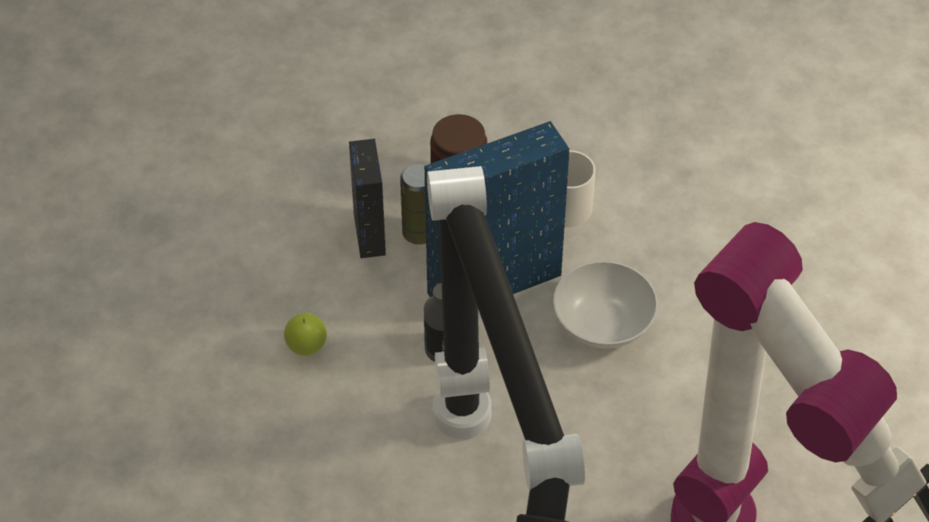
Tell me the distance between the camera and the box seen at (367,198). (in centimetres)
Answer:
286
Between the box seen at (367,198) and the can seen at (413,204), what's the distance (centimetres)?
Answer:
8
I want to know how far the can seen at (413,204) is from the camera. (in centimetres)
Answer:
290
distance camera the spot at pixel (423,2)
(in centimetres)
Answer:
331
